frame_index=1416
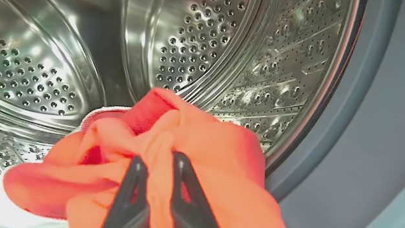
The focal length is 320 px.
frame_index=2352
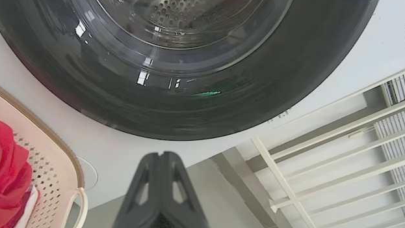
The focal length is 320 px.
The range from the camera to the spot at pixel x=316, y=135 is 194.9 cm.
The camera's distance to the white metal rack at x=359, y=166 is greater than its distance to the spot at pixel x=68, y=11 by 155.2 cm.
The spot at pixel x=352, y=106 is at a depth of 179.9 cm.
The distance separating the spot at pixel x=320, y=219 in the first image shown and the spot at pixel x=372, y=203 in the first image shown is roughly 2.4 cm.
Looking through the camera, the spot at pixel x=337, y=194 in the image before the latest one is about 14.6 cm away.
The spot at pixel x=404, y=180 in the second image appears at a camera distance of 199.7 cm.
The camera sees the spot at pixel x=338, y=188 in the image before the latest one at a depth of 14.5 cm.
